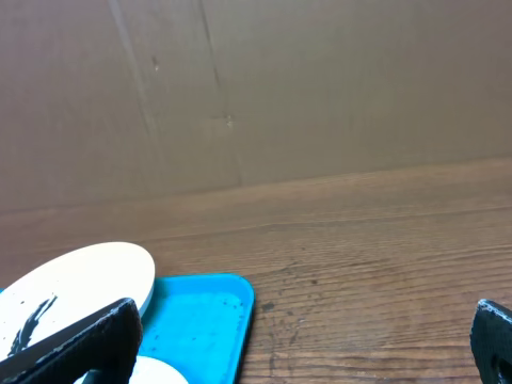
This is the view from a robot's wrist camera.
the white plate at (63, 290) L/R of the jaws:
left
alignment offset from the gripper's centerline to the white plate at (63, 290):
left 28.2 cm / down 20.0 cm
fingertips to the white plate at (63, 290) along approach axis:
24.1 cm
